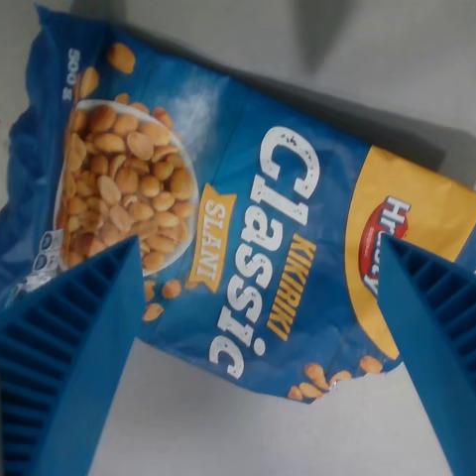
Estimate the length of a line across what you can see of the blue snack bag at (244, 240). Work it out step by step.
Physical size ≈ 13.7 cm
Opposite edges: (208, 368), (283, 104)
Apparent size = √((283 - 208)² + (368 - 104)²) = 274 px
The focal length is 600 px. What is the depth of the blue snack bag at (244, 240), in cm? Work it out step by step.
Distance = focal length · physical size / apparent size = 600 · 13.7 / 274 = 30.0 cm
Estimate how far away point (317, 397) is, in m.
0.302
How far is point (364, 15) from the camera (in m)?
0.261
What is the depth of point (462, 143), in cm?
28.4
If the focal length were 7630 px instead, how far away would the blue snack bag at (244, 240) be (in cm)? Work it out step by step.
Distance = focal length · physical size / apparent size = 7630 · 13.7 / 274 = 381.5 cm
